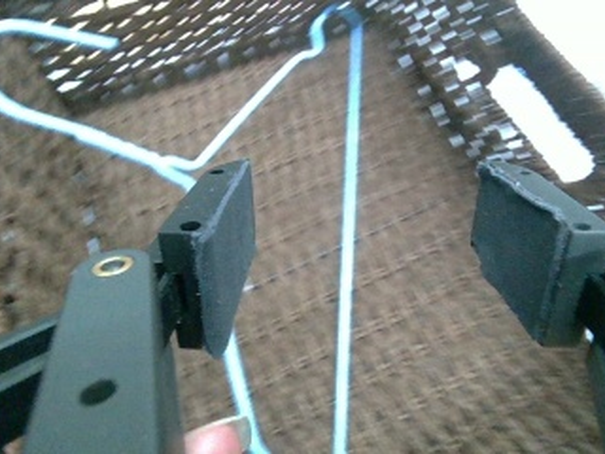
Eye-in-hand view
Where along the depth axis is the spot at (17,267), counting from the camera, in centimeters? ~16.5 cm
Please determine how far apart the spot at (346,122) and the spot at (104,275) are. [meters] ~0.255 m
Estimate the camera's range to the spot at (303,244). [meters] ~0.263 m
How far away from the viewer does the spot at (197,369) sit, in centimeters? ~23.0 cm
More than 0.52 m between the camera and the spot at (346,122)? no
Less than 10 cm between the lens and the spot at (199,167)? no
